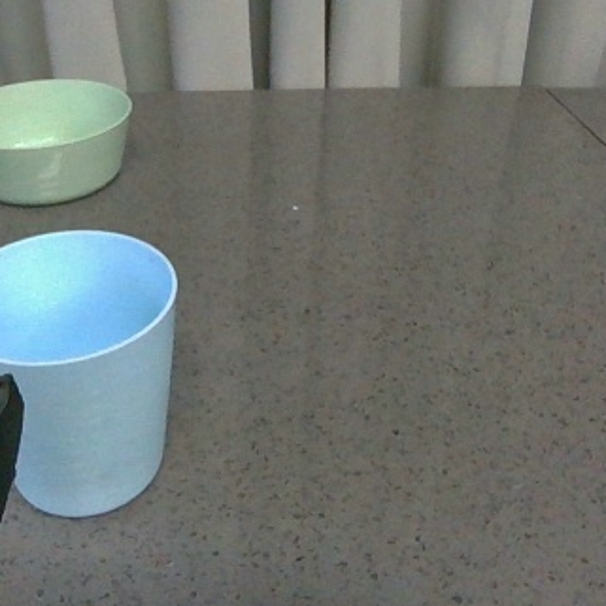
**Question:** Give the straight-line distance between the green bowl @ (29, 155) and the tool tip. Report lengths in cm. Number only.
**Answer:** 37.1

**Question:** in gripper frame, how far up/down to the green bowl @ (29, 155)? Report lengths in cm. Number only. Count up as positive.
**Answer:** -11.8

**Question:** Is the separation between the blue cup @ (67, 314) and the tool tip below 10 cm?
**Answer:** No

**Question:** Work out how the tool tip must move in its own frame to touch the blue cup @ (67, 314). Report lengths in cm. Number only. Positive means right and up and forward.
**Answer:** [-7.6, -10.7, 15.7]

